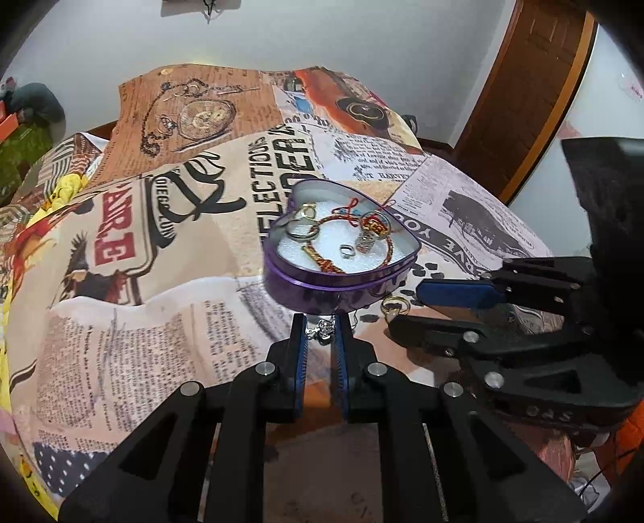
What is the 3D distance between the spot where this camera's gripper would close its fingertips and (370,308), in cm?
3.7

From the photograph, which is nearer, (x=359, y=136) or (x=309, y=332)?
(x=309, y=332)

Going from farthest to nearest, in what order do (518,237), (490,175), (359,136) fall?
(490,175)
(359,136)
(518,237)

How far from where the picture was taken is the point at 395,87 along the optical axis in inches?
53.80

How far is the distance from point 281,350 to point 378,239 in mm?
102

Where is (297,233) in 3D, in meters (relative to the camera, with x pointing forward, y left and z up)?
(0.154, 0.016, 0.016)

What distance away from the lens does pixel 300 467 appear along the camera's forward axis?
0.077 meters

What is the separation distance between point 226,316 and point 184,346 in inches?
1.22

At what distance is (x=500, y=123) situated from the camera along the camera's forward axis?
132.8 centimetres

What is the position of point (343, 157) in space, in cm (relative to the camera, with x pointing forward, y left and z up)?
(27.8, -2.4, 12.1)

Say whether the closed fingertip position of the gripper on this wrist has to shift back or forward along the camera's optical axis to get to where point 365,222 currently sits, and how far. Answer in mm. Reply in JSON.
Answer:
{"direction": "forward", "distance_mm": 41}

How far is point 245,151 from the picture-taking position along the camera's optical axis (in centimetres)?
26.0

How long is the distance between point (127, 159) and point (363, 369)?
532mm

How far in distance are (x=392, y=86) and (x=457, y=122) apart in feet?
2.711

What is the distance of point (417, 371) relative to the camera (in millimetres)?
119

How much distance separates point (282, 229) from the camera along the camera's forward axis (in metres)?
0.149

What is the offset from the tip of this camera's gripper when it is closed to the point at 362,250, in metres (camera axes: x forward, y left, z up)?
(0.026, -0.026, 0.041)

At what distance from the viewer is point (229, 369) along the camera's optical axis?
10.7 cm

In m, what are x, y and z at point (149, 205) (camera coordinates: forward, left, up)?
(0.184, 0.160, 0.049)

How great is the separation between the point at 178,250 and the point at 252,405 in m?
0.142

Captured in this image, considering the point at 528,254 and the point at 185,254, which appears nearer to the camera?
the point at 185,254

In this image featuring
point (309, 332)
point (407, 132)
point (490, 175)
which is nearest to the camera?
point (309, 332)

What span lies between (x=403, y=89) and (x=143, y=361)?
6.334 feet

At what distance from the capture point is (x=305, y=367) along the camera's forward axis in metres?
0.088

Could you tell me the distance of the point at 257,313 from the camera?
0.133 m

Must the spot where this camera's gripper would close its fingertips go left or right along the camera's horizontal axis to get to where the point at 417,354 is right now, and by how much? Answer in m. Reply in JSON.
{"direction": "right", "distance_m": 0.054}

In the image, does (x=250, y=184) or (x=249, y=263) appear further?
(x=250, y=184)
